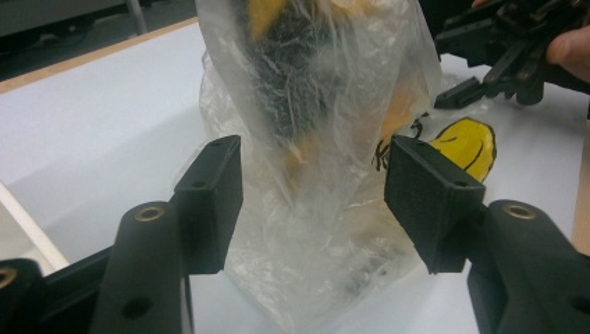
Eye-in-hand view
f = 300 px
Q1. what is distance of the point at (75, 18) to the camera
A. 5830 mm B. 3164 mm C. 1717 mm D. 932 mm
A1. C.

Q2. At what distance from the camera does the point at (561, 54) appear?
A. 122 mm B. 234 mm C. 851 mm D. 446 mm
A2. B.

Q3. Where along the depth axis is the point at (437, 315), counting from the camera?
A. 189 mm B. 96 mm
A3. A.

